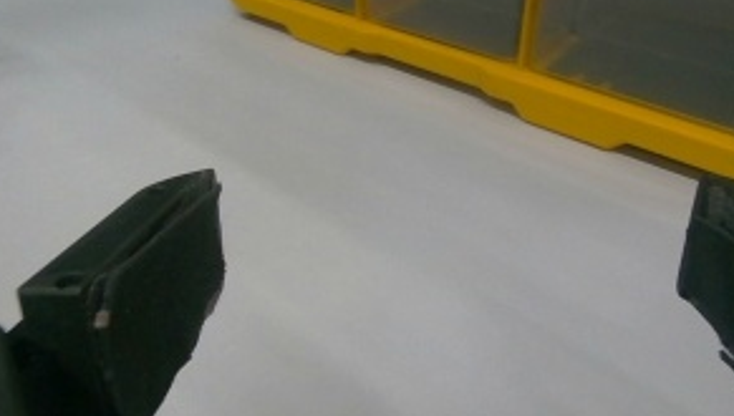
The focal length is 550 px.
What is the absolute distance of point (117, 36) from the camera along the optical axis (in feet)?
1.360

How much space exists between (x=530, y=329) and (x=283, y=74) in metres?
0.236

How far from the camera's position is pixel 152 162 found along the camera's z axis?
11.28 inches

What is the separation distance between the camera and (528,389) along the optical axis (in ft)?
0.586

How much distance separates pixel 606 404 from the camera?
0.172 meters

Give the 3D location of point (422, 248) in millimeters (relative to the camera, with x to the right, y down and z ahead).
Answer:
(23, 17, 229)

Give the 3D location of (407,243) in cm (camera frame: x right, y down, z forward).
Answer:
(1.7, 1.5, 23.2)

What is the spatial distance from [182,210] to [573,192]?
0.207 meters

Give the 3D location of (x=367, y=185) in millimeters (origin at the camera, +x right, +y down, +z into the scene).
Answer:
(0, -11, 263)

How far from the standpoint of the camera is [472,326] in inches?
7.81

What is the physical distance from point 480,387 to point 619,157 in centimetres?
15.3

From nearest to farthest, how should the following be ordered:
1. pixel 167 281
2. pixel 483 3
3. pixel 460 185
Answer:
pixel 167 281, pixel 460 185, pixel 483 3

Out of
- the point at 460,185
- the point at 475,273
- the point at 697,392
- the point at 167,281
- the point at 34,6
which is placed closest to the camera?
the point at 167,281

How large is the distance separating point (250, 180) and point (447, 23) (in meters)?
0.148

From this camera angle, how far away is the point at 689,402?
17.1cm

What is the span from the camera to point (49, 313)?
6.7 centimetres

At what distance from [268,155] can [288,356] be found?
125mm

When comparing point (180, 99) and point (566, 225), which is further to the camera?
point (180, 99)

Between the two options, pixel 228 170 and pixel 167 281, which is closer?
pixel 167 281

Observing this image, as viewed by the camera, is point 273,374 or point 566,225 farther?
point 566,225

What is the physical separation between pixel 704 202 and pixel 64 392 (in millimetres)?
95

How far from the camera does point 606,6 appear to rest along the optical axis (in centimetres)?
24.7

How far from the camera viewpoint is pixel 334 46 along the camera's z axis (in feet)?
1.226
